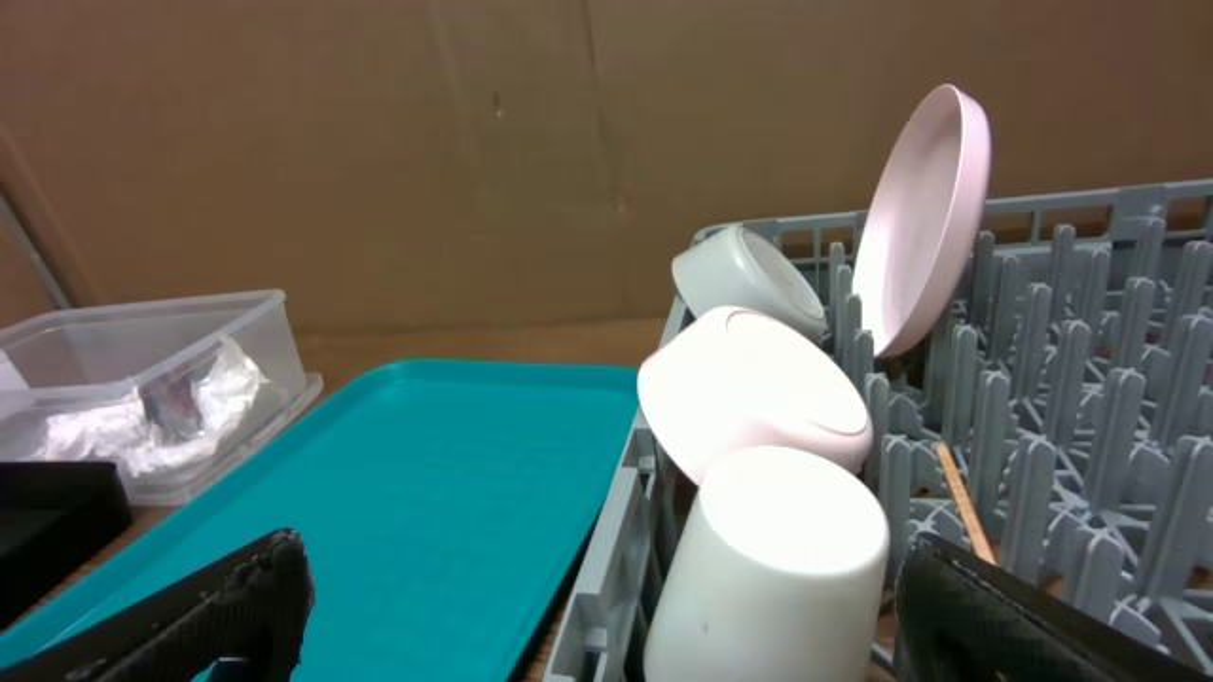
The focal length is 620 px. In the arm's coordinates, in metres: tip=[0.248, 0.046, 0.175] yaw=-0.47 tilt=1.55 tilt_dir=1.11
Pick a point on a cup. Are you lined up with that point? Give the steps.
Cup: at (768, 607)
Spot straight below the gripper: below the picture
Gap right in the picture ≈ 0.034 m
Gap up in the picture ≈ 0.048 m
Picture right, in the arm's axes = (cos(yaw), sin(yaw)) = (cos(-0.47), sin(-0.47)) = (0.892, -0.453)
Picture up, in the arm's axes = (-sin(yaw), cos(yaw)) = (0.453, 0.892)
Move = gap right × picture right + gap up × picture up = 0.034 × (0.892, -0.453) + 0.048 × (0.453, 0.892) = (0.052, 0.027) m
Target = tip + move = (0.248, 0.046) + (0.052, 0.027) = (0.300, 0.073) m
Length of the move = √(0.052² + 0.027²) = 0.059 m
Lined up (within 0.02 m)? 0.059 ≥ 0.02, so no
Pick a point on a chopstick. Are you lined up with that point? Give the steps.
Chopstick: at (958, 489)
Spot straight below the gripper: below the picture
Gap right in the picture ≈ 0.162 m
Gap up in the picture ≈ 0.185 m
Picture right, in the arm's axes = (cos(yaw), sin(yaw)) = (cos(-0.47), sin(-0.47)) = (0.892, -0.453)
Picture up, in the arm's axes = (-sin(yaw), cos(yaw)) = (0.453, 0.892)
Move = gap right × picture right + gap up × picture up = 0.162 × (0.892, -0.453) + 0.185 × (0.453, 0.892) = (0.228, 0.092) m
Target = tip + move = (0.248, 0.046) + (0.228, 0.092) = (0.476, 0.138) m
Length of the move = √(0.228² + 0.092²) = 0.246 m
Lined up (within 0.02 m)? 0.246 ≥ 0.02, so no
